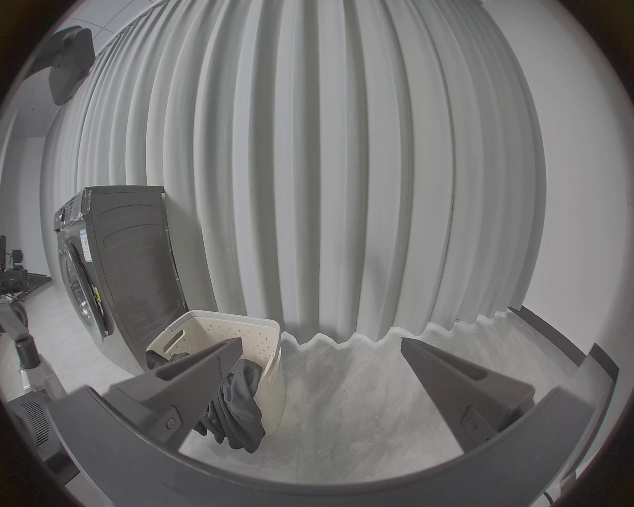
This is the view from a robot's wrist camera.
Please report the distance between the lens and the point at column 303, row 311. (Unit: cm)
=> 77.1
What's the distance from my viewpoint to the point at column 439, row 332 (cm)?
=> 84.5
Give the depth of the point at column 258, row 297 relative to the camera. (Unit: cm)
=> 75.5
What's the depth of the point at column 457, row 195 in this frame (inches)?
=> 25.7
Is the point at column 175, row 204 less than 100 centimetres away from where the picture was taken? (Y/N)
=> Y
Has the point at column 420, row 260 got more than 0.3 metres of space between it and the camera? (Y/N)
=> Y
